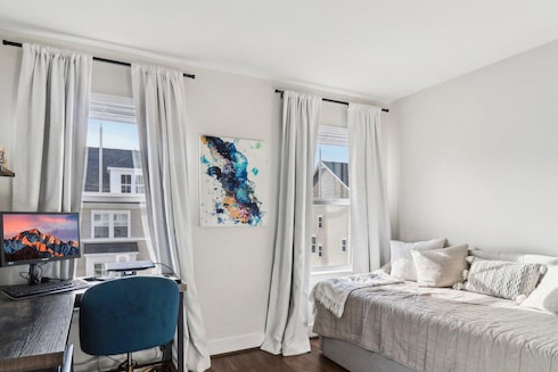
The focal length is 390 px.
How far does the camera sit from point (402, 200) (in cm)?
434

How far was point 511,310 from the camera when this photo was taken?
8.24ft

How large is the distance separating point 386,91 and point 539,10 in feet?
5.93

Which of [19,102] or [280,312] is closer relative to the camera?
[19,102]

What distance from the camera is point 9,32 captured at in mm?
2846

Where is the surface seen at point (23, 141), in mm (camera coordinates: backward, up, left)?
(-2785, 306, 1754)

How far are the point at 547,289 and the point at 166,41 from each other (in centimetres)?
321

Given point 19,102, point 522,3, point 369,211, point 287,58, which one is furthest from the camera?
point 369,211

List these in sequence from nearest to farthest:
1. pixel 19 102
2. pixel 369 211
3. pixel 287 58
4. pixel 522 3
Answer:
1. pixel 522 3
2. pixel 19 102
3. pixel 287 58
4. pixel 369 211

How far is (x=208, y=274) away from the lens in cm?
349

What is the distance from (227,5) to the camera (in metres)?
2.47

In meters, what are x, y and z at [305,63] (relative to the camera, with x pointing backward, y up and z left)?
(-3.41, 1.07, -0.24)

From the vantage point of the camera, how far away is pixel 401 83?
3905mm

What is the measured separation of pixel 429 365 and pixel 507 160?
187 cm

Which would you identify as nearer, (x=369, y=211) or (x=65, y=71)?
(x=65, y=71)

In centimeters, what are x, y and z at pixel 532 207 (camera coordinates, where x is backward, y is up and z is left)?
(-303, -17, -202)

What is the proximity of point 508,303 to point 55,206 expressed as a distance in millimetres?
3239

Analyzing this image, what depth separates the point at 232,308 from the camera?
3580 millimetres

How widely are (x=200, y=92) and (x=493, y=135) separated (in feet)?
8.55

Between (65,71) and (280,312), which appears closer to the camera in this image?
(65,71)

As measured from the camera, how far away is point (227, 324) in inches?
140

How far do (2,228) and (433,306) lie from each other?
279 cm

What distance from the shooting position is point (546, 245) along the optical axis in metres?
2.93
